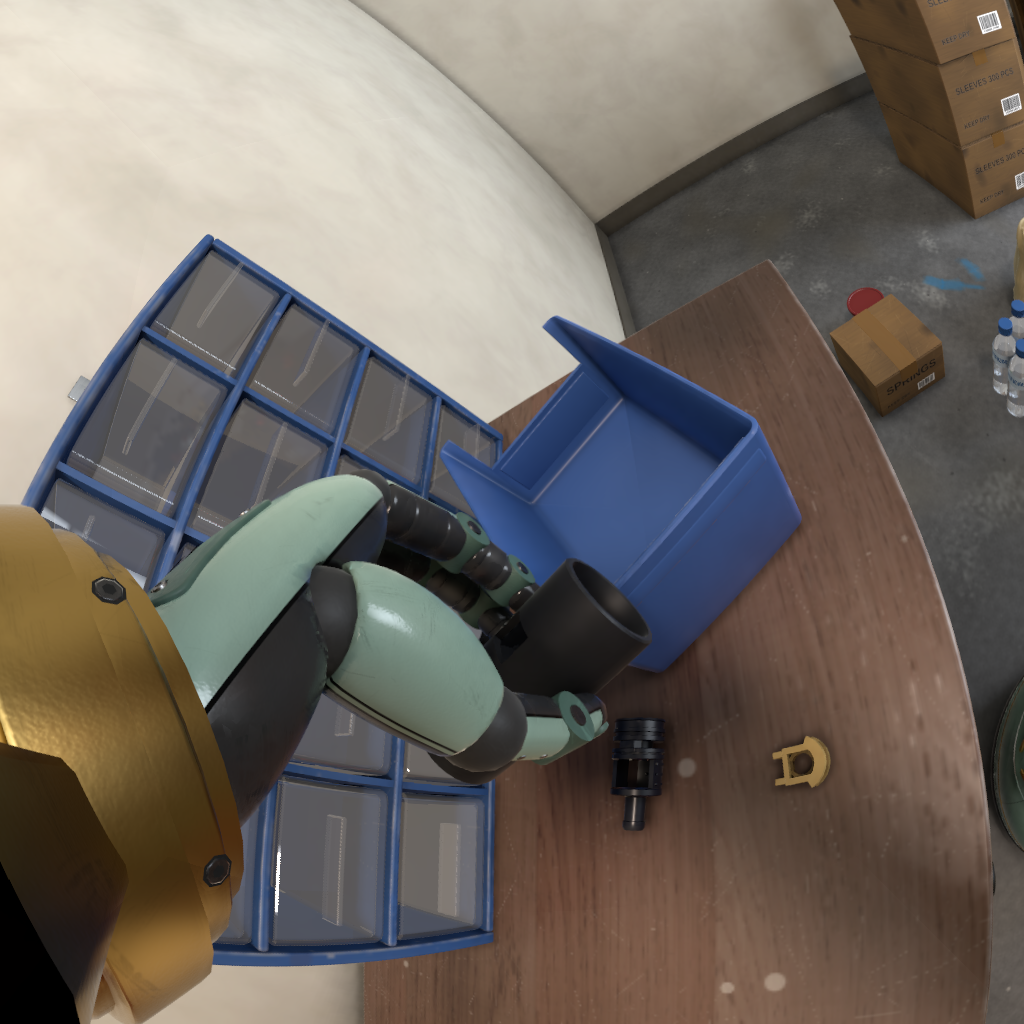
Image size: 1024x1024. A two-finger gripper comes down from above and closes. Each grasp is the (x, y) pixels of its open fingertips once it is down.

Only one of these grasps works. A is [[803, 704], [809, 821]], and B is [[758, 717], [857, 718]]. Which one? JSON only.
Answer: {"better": "A", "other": "slips"}

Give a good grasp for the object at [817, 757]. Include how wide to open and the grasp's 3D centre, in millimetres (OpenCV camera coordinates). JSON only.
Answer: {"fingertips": [[801, 811], [804, 713]], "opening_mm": 45, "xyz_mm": [129, 111, 181]}

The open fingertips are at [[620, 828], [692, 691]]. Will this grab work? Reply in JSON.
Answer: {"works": true}

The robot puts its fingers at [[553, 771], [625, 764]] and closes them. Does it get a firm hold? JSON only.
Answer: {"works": false, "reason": "finger_hits_object"}

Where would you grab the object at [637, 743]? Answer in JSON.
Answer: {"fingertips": [[610, 763], [692, 753]]}

